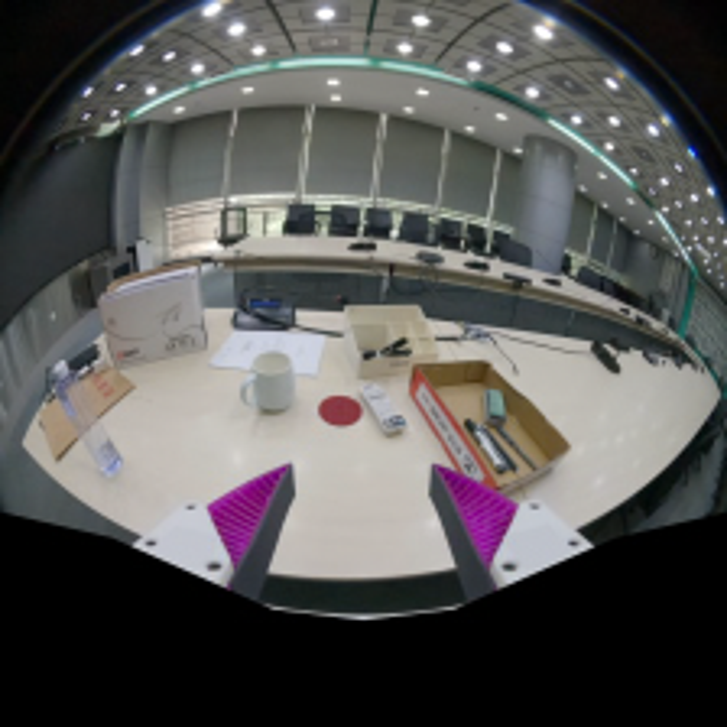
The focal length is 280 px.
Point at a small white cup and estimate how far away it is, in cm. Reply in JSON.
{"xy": [271, 381], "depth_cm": 50.8}
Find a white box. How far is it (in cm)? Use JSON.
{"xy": [365, 326], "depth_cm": 74.6}
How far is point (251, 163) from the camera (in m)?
3.829
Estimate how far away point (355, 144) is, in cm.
409.8
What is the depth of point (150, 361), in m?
0.632
